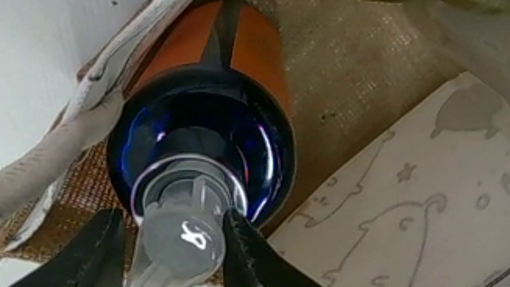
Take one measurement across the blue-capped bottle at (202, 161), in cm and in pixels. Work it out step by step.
Actual size ≈ 5.2 cm
Endpoints: (110, 171), (293, 153)
Size in pixels = √((293 − 110)² + (171 − 153)²) = 184 px
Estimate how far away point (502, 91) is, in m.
0.142
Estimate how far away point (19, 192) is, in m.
0.124
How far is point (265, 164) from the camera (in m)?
0.169
